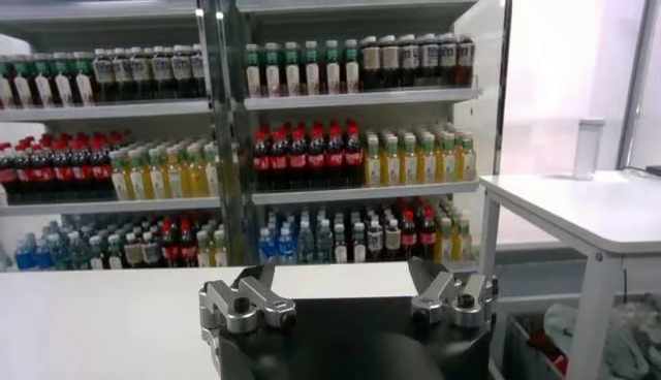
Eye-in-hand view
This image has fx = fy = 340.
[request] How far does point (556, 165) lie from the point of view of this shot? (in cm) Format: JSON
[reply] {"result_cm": 189.2}
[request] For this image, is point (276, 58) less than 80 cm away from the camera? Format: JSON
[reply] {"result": false}
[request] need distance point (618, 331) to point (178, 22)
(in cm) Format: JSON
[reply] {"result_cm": 191.1}
